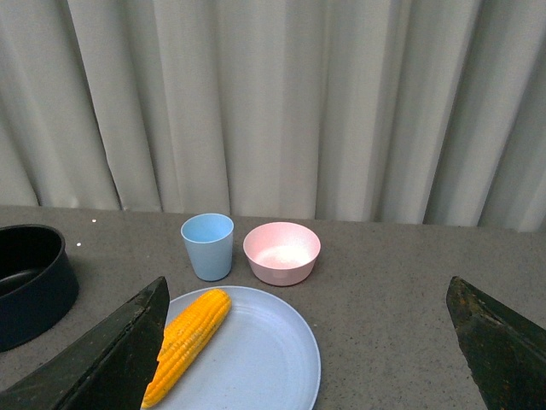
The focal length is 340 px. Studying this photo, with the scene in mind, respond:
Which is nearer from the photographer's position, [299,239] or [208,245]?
[208,245]

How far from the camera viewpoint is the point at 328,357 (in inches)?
16.05

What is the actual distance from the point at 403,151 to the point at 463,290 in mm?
583

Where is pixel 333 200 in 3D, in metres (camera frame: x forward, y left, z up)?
(0.677, -0.118, 0.018)

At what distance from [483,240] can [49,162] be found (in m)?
0.85

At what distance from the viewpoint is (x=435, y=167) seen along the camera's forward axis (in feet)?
2.04

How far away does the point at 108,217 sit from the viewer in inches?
26.77

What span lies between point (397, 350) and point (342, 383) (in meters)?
0.09

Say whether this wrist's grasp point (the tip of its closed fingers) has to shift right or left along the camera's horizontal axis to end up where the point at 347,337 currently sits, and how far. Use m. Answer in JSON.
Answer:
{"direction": "right", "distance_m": 0.087}

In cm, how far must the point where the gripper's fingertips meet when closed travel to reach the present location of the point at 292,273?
39.5

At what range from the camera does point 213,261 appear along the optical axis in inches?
19.57

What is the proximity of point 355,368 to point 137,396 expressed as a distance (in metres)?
0.37

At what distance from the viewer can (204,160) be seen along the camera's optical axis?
621 mm

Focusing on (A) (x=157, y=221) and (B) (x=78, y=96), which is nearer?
(B) (x=78, y=96)

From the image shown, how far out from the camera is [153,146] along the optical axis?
640 mm

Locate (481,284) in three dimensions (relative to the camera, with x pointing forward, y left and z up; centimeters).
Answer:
(51.9, -32.0, -11.5)

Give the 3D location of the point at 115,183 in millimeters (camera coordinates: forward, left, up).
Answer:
(665, 310, 51)

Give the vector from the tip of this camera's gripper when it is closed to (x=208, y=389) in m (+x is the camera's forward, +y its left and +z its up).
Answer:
(0.267, 0.079, -0.174)

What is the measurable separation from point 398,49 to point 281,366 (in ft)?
1.65

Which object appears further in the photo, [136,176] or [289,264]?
[136,176]

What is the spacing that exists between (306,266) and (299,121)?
0.819 feet

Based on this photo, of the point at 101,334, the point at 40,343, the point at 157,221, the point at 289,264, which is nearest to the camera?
the point at 101,334

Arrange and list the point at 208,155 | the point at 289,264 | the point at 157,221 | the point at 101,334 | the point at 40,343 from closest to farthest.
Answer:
the point at 101,334, the point at 40,343, the point at 289,264, the point at 208,155, the point at 157,221

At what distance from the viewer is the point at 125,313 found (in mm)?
81

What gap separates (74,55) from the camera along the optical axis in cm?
56.2

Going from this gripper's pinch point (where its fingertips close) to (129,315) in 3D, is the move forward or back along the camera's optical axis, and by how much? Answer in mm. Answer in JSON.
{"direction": "back", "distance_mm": 20}

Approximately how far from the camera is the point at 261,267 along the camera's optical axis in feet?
1.60
